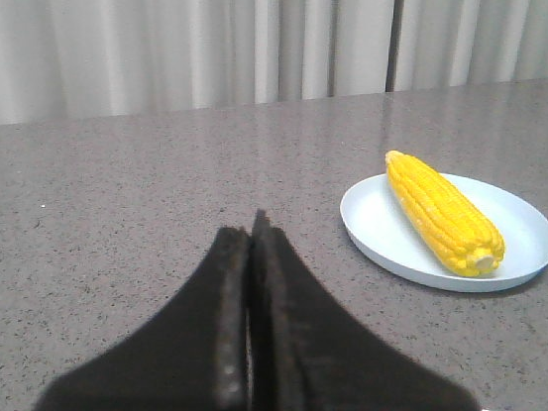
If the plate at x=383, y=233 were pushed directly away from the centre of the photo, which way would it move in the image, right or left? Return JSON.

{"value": "right"}

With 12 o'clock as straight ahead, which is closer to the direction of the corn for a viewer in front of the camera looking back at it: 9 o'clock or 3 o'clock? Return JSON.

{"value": "9 o'clock"}

